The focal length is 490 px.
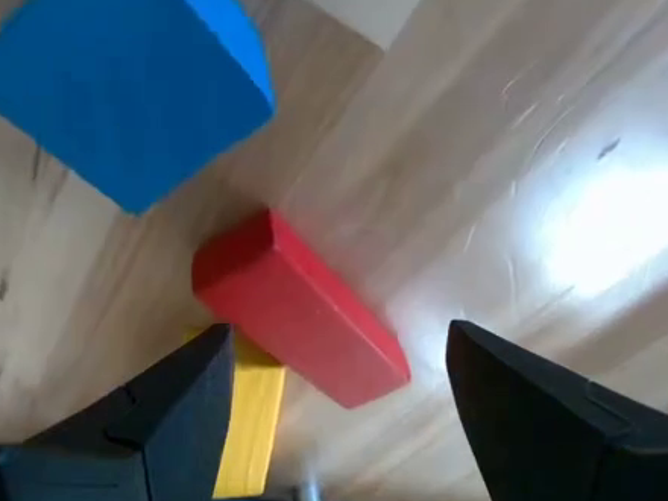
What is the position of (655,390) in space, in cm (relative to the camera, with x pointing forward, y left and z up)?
(24.0, -15.0, -6.6)

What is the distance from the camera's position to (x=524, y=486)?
7.8 centimetres

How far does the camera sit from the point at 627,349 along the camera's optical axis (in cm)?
20.7

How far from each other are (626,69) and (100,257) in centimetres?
13.1

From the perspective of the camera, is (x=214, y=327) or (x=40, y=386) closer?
(x=214, y=327)

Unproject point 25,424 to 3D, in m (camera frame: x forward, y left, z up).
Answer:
(0.165, 0.110, -0.062)

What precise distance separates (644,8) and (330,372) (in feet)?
0.374

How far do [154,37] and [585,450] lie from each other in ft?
0.246

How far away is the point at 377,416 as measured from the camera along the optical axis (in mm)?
205

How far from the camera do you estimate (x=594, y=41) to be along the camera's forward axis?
0.355 ft

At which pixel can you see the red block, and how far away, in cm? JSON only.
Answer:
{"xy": [298, 311], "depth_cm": 12.5}

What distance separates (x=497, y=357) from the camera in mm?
87

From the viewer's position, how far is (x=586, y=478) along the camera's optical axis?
0.211 ft

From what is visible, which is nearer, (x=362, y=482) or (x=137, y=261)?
(x=137, y=261)

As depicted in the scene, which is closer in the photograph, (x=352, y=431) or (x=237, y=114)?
(x=237, y=114)

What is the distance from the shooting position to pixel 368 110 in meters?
0.108

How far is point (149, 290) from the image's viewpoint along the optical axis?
132mm

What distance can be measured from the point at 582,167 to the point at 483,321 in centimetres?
6.2
